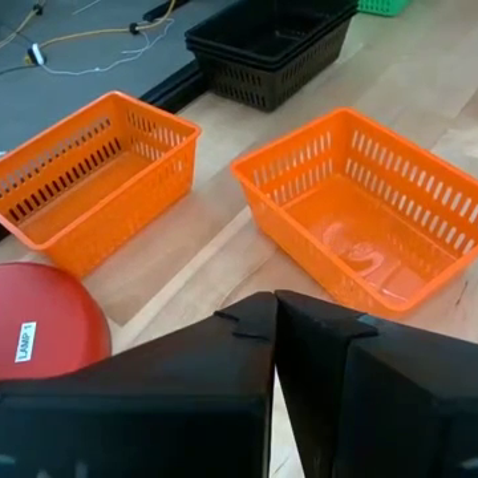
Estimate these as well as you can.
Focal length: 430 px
Question: How much approach distance remains between the fingertips and the orange basket at pixel (379, 217)?
Answer: About 217 mm

Question: Do you need to move left to be aligned with the orange basket at pixel (379, 217)? Return a boolean.
Answer: False

